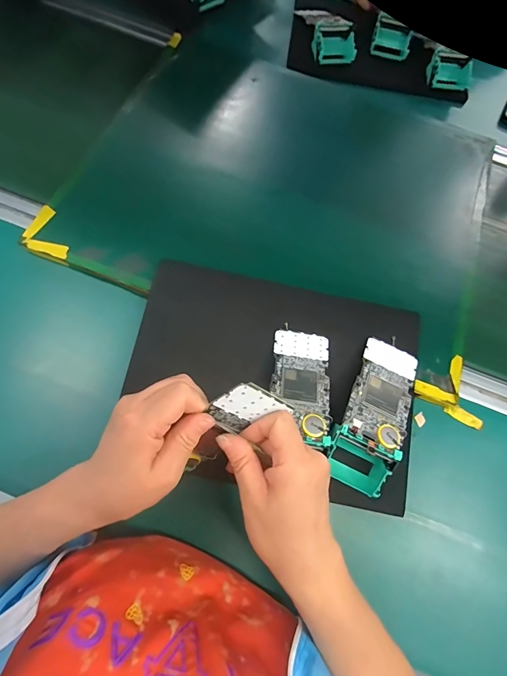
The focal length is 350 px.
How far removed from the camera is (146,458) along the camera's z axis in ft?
0.810

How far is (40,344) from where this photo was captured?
4.351 feet

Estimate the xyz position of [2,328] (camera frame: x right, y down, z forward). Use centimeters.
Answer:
(-86.3, -3.2, 121.4)

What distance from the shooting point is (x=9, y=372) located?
1.287m

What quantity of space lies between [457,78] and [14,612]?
36.99 inches

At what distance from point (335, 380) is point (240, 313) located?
0.460 feet

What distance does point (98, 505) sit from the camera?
0.834 feet

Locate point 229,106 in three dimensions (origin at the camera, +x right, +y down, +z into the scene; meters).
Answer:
(-0.049, -0.467, 0.712)

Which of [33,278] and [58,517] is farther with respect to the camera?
[33,278]

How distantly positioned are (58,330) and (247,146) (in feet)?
3.305

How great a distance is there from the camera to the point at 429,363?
0.456 meters

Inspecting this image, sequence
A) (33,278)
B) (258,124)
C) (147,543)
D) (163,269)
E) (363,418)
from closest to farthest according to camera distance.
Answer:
(147,543)
(363,418)
(163,269)
(258,124)
(33,278)

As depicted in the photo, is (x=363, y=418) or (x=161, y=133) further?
(x=161, y=133)

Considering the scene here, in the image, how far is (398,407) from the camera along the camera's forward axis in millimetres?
392

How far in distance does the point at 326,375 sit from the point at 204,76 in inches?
24.14

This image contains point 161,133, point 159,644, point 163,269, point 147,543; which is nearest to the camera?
point 159,644

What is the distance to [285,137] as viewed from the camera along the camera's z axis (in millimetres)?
772

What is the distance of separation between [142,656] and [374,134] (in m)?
0.903

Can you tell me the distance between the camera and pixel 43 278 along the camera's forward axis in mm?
1243

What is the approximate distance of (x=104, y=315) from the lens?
1411 mm

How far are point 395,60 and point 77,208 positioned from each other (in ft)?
2.131

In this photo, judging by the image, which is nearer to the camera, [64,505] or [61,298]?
[64,505]

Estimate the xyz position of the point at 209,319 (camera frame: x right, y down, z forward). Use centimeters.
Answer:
(-5.4, -2.3, 43.6)
